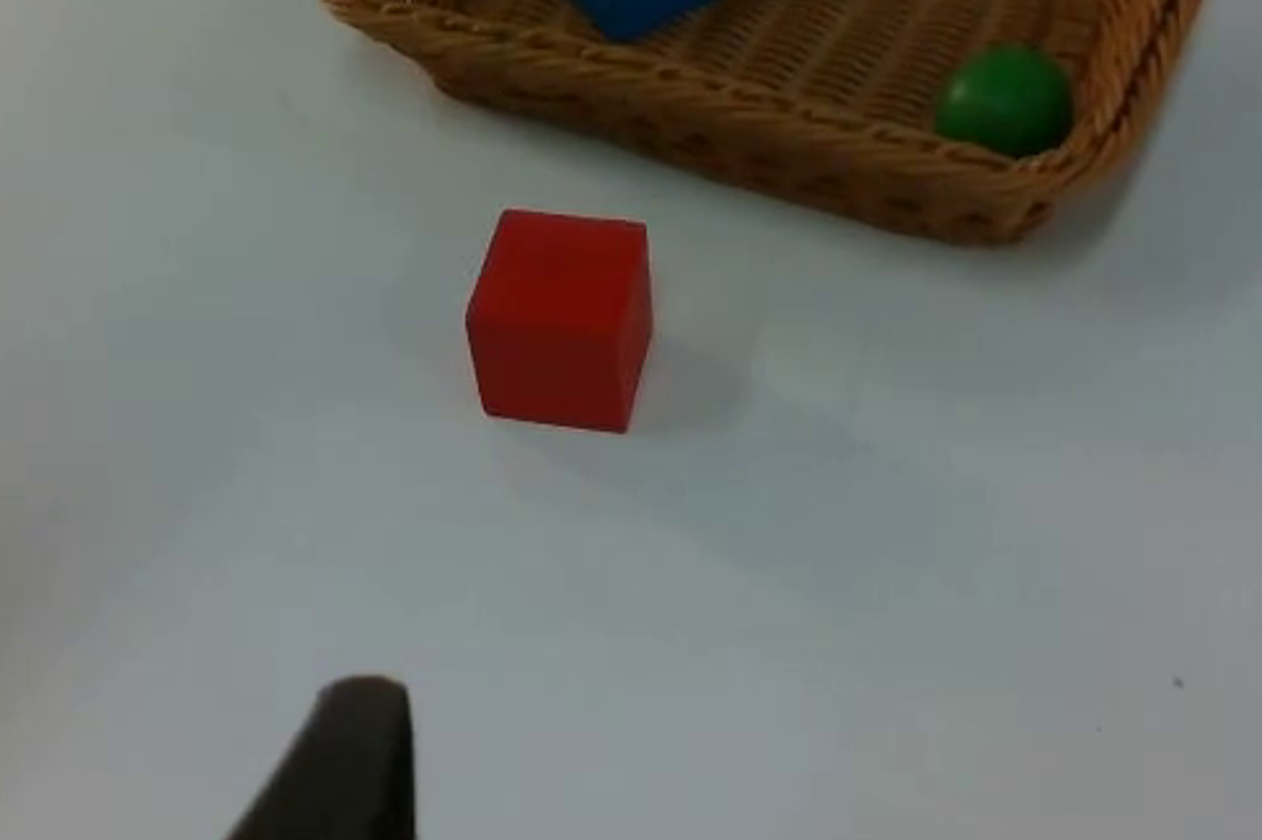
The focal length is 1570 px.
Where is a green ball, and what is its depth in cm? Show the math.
Position in the image: (1007, 104)
Edge pixels: (950, 81), (1071, 117)
Apparent span = √((1071 - 950)² + (117 - 81)²) = 126 px
True span ≈ 3.9 cm
Distance from the camera = focal length × true span / apparent span = 1570 × 3.9 / 126 = 48.6 cm
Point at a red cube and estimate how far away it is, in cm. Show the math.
Position in the image: (559, 319)
Edge pixels: (546, 423), (571, 218)
Apparent span = √((571 - 546)² + (423 - 218)²) = 207 px
True span ≈ 6.5 cm
Distance from the camera = focal length × true span / apparent span = 1570 × 6.5 / 207 = 49.3 cm
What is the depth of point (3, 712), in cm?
46.1
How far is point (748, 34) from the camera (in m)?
0.598
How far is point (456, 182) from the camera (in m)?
0.586
